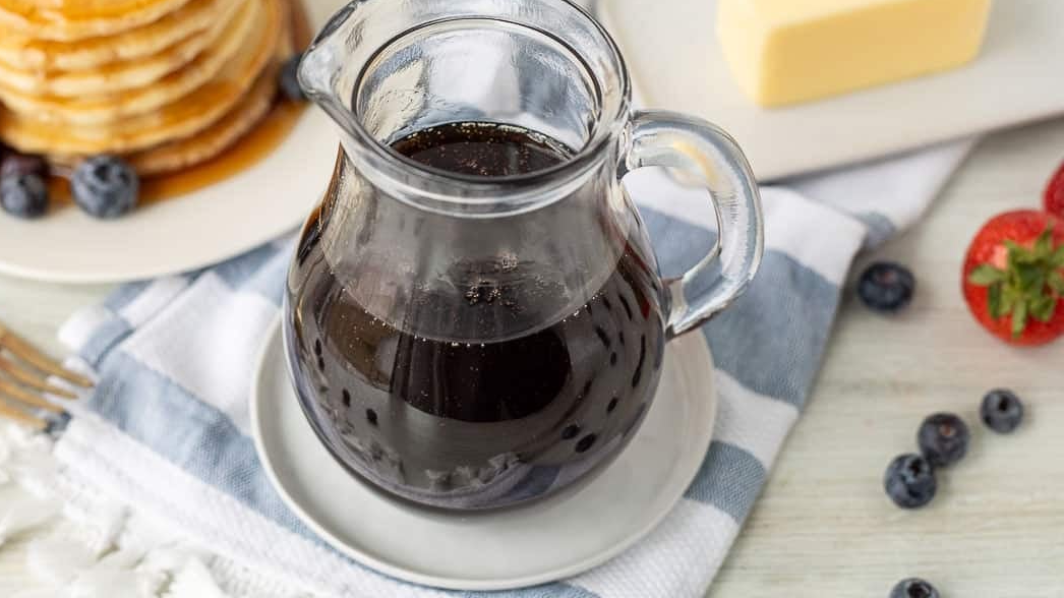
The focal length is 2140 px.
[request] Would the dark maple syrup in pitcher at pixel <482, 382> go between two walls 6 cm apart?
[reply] No.
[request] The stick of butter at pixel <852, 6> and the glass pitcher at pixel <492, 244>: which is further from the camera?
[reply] The stick of butter.
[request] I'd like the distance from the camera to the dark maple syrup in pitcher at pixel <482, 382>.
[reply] ~48.8 cm.
